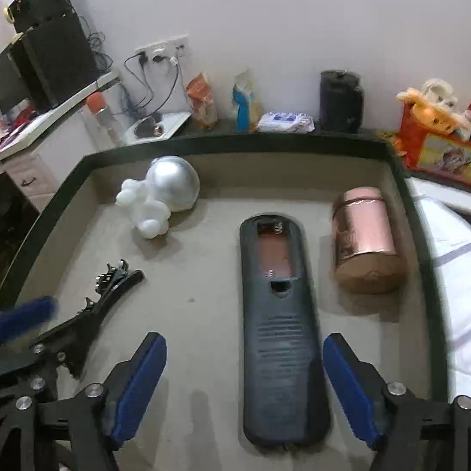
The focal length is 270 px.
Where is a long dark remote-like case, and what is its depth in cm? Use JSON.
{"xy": [282, 340], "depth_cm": 13.9}
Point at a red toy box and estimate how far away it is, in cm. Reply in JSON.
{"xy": [445, 143], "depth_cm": 54.1}
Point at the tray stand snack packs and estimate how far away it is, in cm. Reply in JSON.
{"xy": [201, 100], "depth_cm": 80.4}
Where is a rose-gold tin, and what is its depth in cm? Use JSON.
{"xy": [368, 242], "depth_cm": 13.0}
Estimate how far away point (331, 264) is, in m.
0.174
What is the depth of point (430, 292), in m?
0.104
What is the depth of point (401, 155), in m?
0.699
